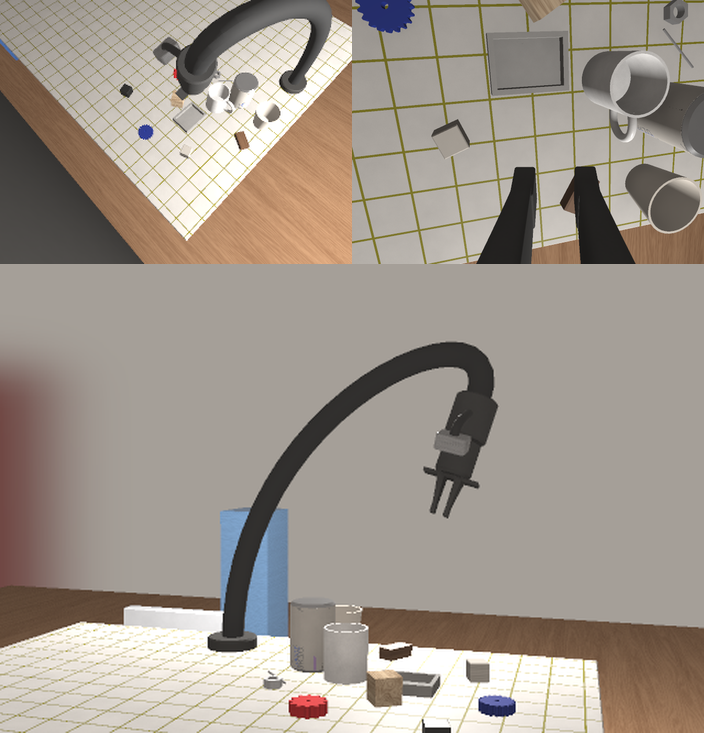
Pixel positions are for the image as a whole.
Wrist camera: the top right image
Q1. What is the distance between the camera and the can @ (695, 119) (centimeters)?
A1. about 28.4 cm

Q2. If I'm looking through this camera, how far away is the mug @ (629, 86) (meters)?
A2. about 0.374 m

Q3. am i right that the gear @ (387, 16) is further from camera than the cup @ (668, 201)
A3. no

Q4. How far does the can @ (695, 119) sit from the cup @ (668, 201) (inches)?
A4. about 6.2 in

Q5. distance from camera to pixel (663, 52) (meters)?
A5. about 0.377 m

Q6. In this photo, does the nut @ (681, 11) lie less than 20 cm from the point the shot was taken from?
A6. no

